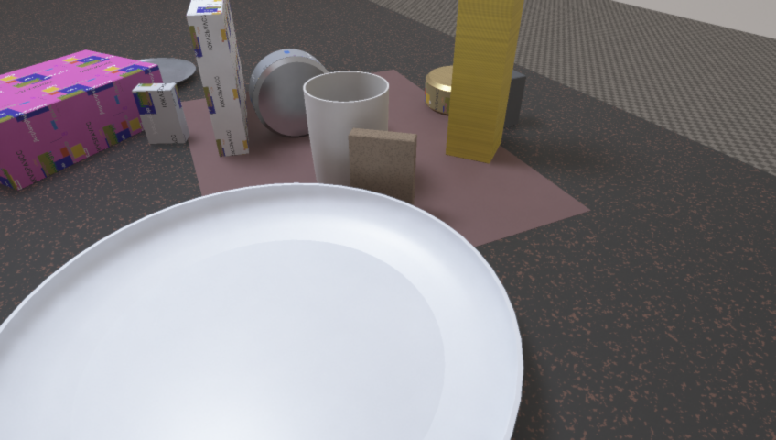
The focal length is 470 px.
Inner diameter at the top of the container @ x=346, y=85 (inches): 2.6
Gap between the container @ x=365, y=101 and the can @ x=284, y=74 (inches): 2.2
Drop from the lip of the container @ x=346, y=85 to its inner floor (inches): 3.2
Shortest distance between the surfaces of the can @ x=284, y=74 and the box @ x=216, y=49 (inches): 0.3
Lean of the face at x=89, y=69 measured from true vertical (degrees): 90
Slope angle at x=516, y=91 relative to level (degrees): 90
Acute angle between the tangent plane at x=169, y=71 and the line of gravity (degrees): 89
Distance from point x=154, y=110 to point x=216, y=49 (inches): 4.3
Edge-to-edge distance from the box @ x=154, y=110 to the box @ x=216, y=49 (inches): 1.3
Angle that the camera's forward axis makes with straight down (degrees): 54
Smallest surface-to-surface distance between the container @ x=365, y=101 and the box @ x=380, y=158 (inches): 0.2
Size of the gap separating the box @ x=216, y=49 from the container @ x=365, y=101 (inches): 3.0
